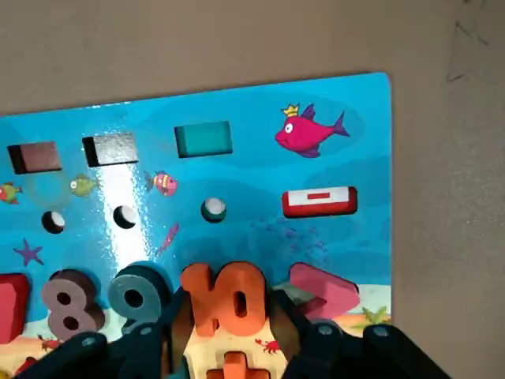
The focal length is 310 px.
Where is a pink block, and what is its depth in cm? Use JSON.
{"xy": [337, 296], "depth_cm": 14.6}
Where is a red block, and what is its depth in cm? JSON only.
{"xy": [14, 286], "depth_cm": 16.1}
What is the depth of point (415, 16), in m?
0.123
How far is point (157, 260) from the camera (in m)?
0.157
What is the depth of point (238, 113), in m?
0.136
